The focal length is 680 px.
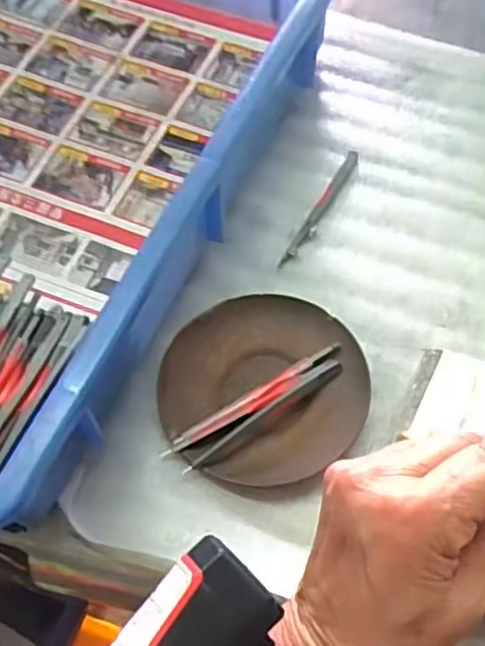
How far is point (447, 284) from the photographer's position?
1.392 feet

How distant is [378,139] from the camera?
48.8cm

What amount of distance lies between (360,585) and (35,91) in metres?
0.435

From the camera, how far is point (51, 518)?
1.164 ft

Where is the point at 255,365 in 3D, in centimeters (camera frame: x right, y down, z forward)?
(0.8, 2.6, 39.2)

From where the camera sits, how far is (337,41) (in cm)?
54.2

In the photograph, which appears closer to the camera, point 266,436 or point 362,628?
point 362,628

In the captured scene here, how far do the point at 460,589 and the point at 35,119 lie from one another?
0.423 metres

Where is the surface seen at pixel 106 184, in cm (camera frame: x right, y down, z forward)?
(-8.7, -8.7, 47.1)

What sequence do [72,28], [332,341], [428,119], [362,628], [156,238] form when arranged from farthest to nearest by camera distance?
1. [72,28]
2. [428,119]
3. [332,341]
4. [156,238]
5. [362,628]

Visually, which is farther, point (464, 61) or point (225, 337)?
point (464, 61)

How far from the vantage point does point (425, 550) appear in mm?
201

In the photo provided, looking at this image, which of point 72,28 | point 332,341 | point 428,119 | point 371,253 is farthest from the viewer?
point 72,28

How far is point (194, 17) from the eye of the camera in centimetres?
55.9

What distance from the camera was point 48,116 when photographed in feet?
1.656

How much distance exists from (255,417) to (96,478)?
91 mm

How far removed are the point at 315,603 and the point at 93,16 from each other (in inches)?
18.97

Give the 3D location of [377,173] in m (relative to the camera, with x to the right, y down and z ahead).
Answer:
(0.092, -0.098, 0.471)

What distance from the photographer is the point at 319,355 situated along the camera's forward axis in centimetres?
38.6

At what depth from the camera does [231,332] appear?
399mm

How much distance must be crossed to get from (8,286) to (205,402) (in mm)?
125

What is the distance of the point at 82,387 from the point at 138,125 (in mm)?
245

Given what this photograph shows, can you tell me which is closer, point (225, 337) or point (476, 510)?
point (476, 510)
